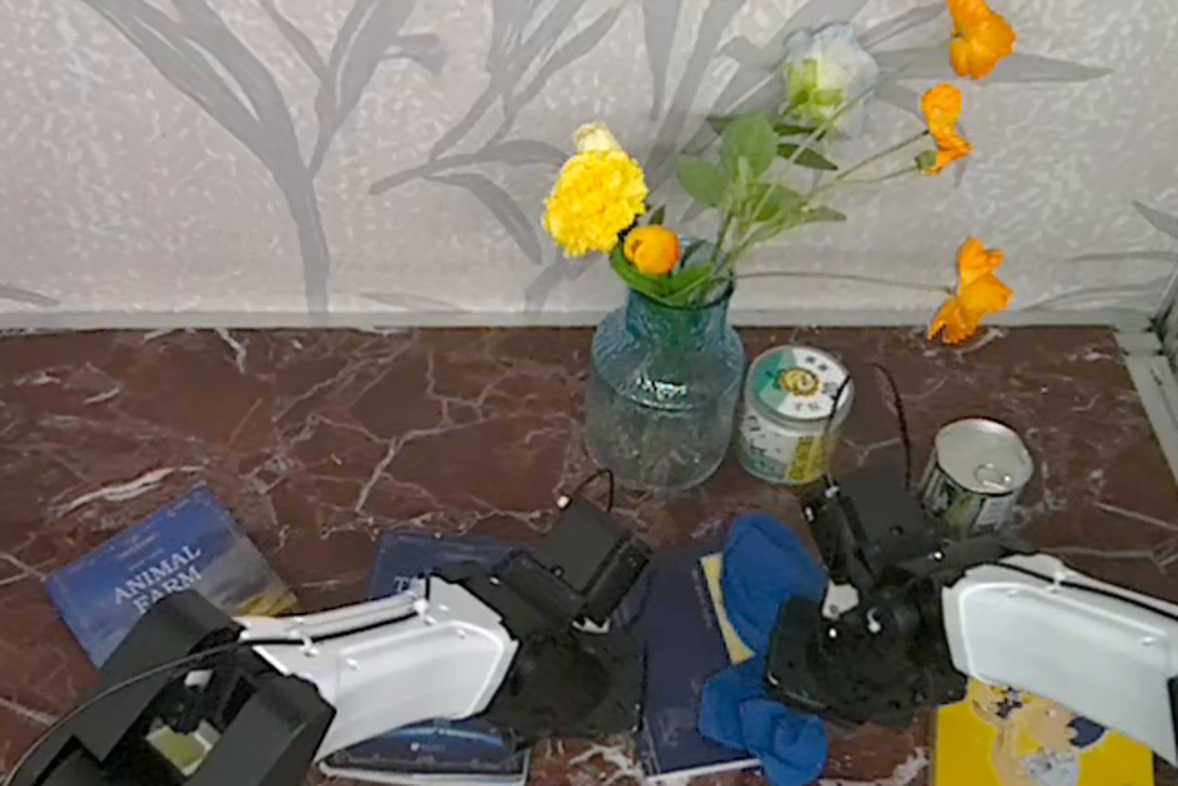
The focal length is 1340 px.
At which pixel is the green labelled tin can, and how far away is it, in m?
(798, 392), 1.068 m
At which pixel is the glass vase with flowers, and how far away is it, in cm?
(668, 377), 104.2 cm
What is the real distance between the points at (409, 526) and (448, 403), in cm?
13.8
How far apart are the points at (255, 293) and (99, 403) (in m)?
0.18
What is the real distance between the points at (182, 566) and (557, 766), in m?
0.33
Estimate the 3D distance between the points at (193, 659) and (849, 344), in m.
0.83
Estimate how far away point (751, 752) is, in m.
0.93
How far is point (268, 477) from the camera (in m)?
1.12
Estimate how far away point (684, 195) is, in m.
1.00
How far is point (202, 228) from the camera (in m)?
1.20
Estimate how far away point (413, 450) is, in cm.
115.1
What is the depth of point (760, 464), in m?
1.10
